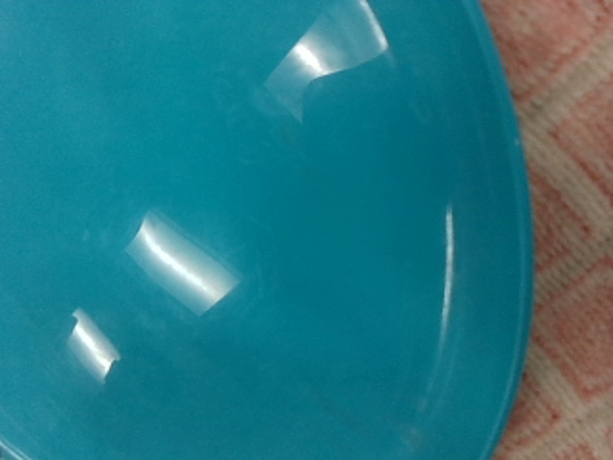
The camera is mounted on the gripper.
Input: How far is point (466, 376) from where the picture was taken (mm)? Digits only.
Output: 93
Input: What is the distance between the camera and point (18, 71) (mm)? Digits only.
Output: 112
Input: What's the distance from my viewpoint to point (343, 54) (mm)? Digits only.
Output: 87
Input: I'd like the distance from the camera to point (261, 219). Give it in mm. Digits only.
Output: 101
